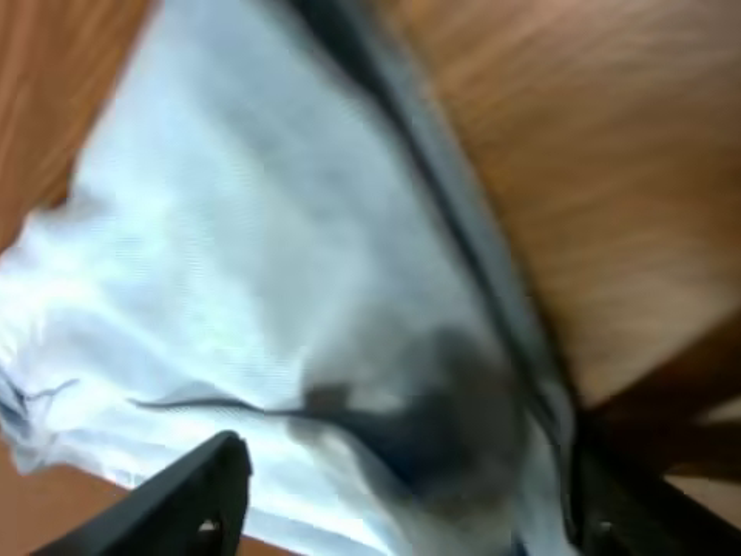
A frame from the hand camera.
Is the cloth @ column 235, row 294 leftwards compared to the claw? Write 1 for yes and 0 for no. 1
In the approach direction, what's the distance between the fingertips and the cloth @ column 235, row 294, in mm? 35 millimetres
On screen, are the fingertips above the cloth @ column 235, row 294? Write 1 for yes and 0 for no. 0
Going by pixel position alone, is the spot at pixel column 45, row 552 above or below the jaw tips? below
